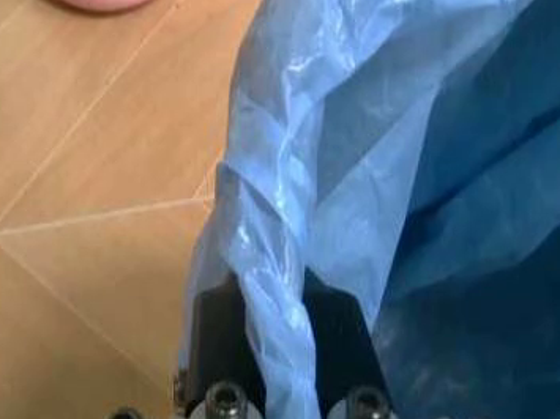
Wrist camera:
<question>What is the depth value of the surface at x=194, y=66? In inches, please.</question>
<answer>23.3</answer>
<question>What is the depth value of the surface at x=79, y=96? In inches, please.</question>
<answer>21.3</answer>
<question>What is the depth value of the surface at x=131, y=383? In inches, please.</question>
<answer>16.6</answer>
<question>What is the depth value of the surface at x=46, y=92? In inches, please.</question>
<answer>21.0</answer>
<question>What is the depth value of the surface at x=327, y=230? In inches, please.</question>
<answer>5.8</answer>
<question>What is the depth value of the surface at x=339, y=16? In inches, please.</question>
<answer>4.2</answer>
